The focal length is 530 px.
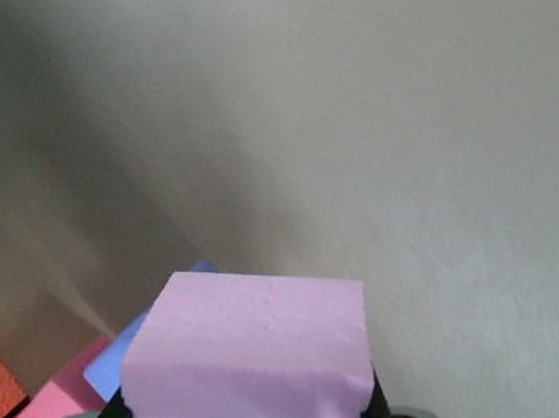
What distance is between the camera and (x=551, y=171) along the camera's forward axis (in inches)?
10.30

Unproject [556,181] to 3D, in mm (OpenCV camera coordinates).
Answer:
(141, -14, 262)

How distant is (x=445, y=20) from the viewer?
10.08 inches

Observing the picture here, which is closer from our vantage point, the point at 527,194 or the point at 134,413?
the point at 134,413

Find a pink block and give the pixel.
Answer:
(247, 391)

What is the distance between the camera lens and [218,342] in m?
0.133

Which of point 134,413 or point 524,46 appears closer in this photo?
point 134,413

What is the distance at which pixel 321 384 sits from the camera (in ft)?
0.402

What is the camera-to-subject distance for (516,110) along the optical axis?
0.259 meters

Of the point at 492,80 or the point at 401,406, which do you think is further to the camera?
the point at 401,406

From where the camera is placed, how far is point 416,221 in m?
0.268

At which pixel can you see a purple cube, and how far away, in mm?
(130,360), 125 mm

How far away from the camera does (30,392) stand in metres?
0.289

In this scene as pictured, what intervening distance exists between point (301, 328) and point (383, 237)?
13.8 centimetres

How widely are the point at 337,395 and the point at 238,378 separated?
23 millimetres

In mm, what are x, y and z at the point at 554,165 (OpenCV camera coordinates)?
(139, -22, 261)

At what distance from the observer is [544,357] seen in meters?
0.273

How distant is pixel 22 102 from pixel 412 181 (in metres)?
0.206

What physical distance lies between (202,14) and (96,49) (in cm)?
5.8
